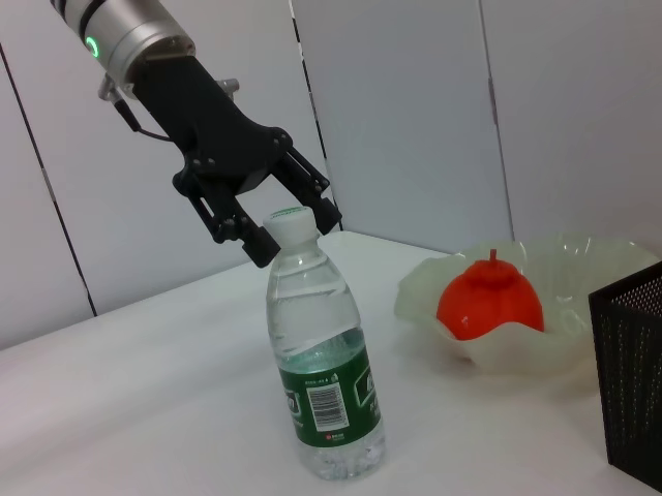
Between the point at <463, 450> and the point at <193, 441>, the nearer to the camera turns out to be the point at <463, 450>.
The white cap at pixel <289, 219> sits 380 millimeters from the camera.
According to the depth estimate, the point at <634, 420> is 345 millimeters from the camera.
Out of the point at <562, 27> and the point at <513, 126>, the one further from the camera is the point at <513, 126>.
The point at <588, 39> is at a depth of 530 millimeters.
